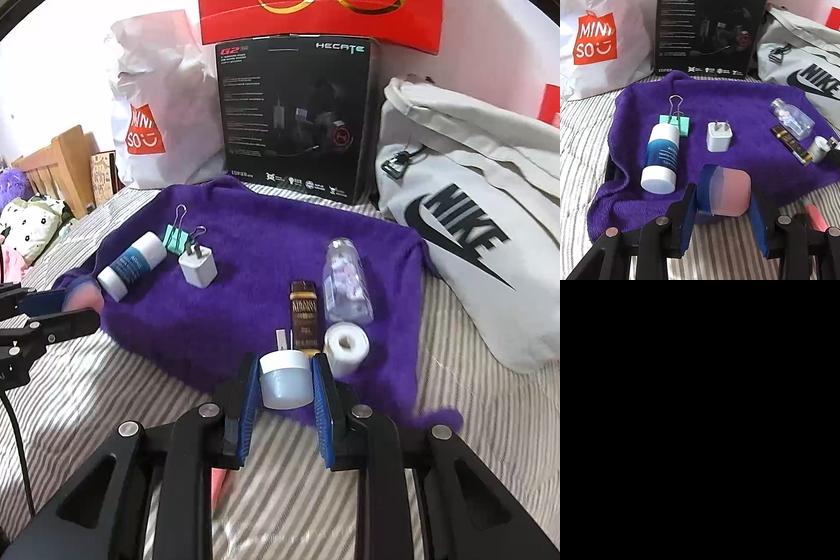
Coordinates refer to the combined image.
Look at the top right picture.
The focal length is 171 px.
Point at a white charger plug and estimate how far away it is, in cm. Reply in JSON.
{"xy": [720, 137], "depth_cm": 20.3}
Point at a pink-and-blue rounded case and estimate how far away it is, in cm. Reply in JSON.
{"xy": [727, 192], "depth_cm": 10.8}
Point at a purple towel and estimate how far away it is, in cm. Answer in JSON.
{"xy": [746, 107], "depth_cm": 30.2}
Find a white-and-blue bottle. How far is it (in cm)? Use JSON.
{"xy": [661, 158], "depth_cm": 16.2}
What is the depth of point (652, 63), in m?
0.318
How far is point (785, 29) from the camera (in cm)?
27.1
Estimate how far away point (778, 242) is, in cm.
6.7
